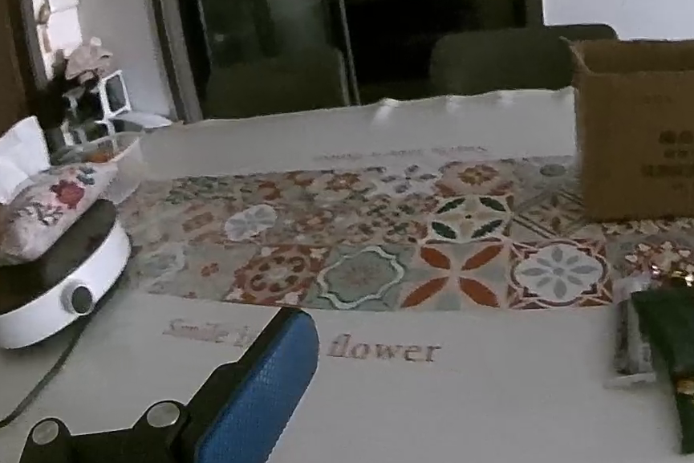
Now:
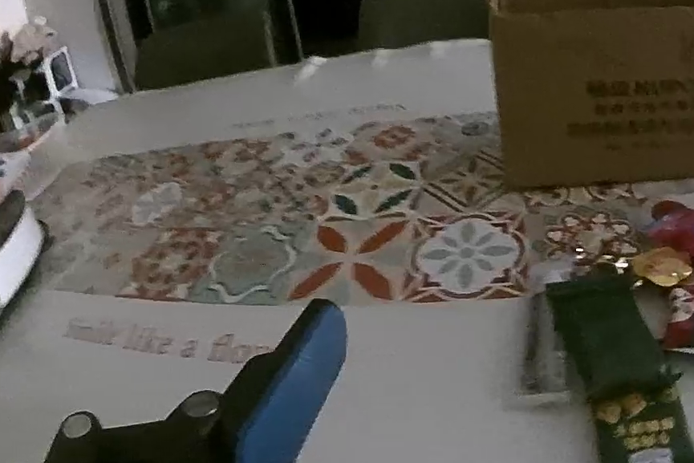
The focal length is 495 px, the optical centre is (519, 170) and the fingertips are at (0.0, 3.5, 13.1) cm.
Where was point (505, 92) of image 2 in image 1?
[588, 139]
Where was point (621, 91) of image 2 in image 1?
[686, 139]
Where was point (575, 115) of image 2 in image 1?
[648, 159]
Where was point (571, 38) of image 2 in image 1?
[649, 95]
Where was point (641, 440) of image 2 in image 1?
out of view
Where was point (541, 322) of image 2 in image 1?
[629, 321]
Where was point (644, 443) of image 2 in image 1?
out of view
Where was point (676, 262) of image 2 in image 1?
out of view
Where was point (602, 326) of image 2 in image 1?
[679, 323]
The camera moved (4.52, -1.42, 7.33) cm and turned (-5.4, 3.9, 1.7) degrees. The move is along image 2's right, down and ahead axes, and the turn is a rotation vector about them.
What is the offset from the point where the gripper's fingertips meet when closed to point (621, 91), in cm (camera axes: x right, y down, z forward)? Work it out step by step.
Same point in image 1: (686, 139)
Lens distortion: too large to triangulate
Depth by eye ≈ 36.6 cm
Right of the camera ≈ 7.7 cm
Down from the camera ≈ -6.1 cm
Offset = (right, down, depth) - fingertips = (7.7, -6.1, 36.6) - (0.0, 3.5, 13.1) = (7.7, -9.6, 23.5) cm
Would the fingertips close on that exact spot? no
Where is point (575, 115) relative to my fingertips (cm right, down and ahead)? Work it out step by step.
Same point in image 1: (648, 159)
Lens distortion: too large to triangulate
Depth by eye ≈ 37.7 cm
Right of the camera = (x - centre x) · depth / focal length = (575 - 519) · 37.7 / 495 = 4.3 cm
Down from the camera = (y - centre y) · depth / focal length = (115 - 170) · 37.7 / 495 = -4.2 cm
Offset = (right, down, depth) - fingertips = (4.3, -4.2, 37.7) - (0.0, 3.5, 13.1) = (4.3, -7.7, 24.6) cm
Would the fingertips close on that exact spot? no
